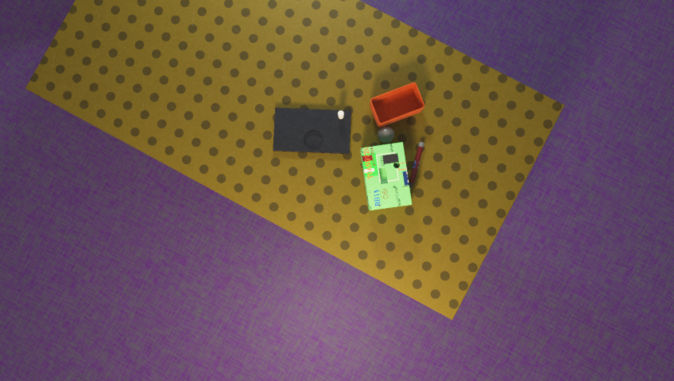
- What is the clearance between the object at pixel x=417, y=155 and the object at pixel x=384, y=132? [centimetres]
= 7
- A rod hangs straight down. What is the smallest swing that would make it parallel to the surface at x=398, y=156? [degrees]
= 90
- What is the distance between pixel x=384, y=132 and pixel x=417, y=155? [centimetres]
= 11
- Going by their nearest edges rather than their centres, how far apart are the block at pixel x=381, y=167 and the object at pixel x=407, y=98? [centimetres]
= 6
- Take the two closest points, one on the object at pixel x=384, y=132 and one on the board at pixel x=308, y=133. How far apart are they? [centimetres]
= 7
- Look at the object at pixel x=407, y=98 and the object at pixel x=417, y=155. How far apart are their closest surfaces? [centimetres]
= 7
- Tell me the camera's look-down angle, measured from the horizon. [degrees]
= 87
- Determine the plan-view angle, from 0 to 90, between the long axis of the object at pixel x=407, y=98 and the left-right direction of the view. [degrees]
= 21
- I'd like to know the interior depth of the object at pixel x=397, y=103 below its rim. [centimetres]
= 4
